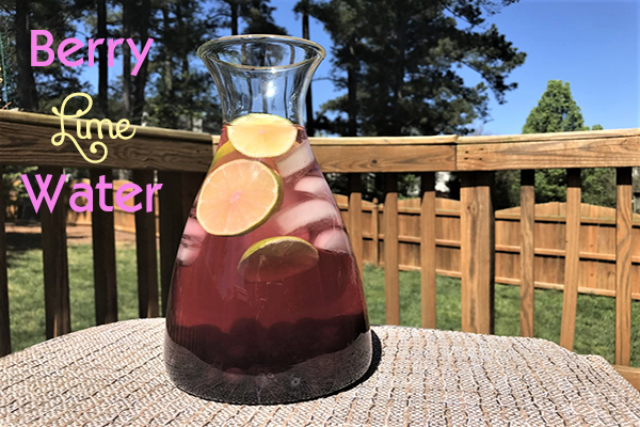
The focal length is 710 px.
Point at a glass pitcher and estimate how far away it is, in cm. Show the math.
Location: (264, 247)
Edges: (260, 35), (267, 400)
Apparent span = √((267 − 260)² + (400 − 35)²) = 365 px
True span ≈ 24.4 cm
Depth = focal length × true span ÷ apparent span = 710 × 24.4 ÷ 365 = 47.5 cm
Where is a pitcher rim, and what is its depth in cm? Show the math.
Location: (257, 36)
Edges: (197, 49), (325, 51)
Apparent span = √((325 − 197)² + (51 − 49)²) = 128 px
True span ≈ 9.2 cm
Depth = focal length × true span ÷ apparent span = 710 × 9.2 ÷ 128 = 51.0 cm
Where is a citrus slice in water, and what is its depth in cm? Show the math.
Location: (238, 198)
Edges: (198, 221), (277, 175)
Apparent span = √((277 − 198)² + (221 − 175)²) = 91 px
True span ≈ 6.1 cm
Depth = focal length × true span ÷ apparent span = 710 × 6.1 ÷ 91 = 47.6 cm
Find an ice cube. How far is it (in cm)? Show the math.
Location: (307, 217)
Edges: (275, 221), (337, 212)
Apparent span = √((337 − 275)² + (221 − 212)²) = 63 px
True span ≈ 4.2 cm
Depth = focal length × true span ÷ apparent span = 710 × 4.2 ÷ 63 = 47.3 cm
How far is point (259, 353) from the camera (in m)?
0.454
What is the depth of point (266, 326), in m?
0.454
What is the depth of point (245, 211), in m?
0.463
